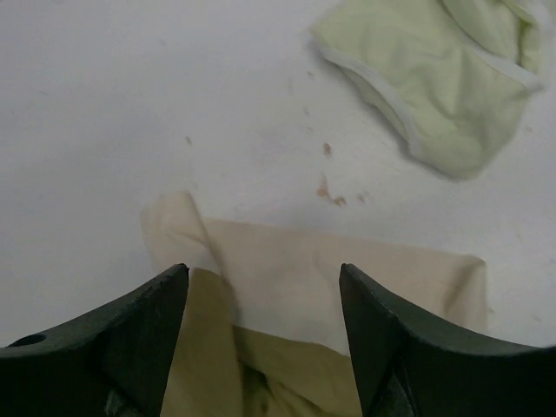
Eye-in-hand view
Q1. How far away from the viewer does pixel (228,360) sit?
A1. 21.0 cm

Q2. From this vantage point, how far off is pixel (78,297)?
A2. 26.7 cm

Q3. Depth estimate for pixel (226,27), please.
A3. 24.4 cm

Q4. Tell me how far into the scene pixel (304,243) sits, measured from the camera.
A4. 24.4 cm

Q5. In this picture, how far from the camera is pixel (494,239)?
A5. 22.9 cm

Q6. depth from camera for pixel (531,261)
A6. 22.7 cm

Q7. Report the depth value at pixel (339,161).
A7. 23.9 cm

